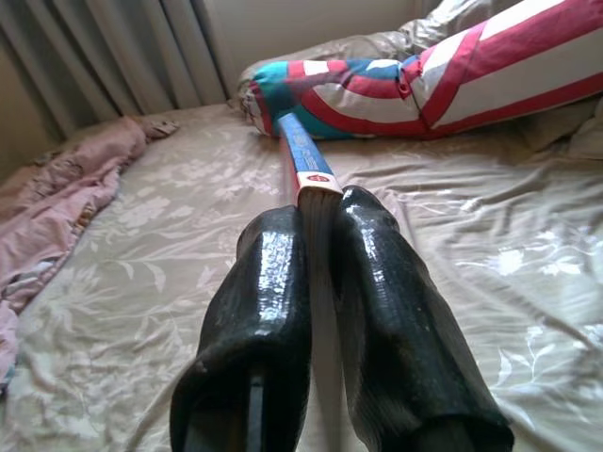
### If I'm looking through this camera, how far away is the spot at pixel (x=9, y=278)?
26.6 inches

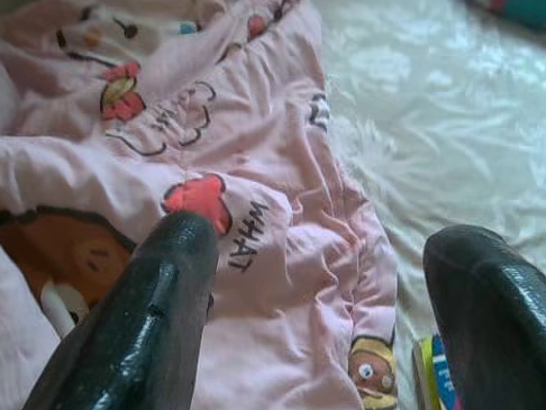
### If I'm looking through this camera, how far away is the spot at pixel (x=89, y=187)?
13.7 inches

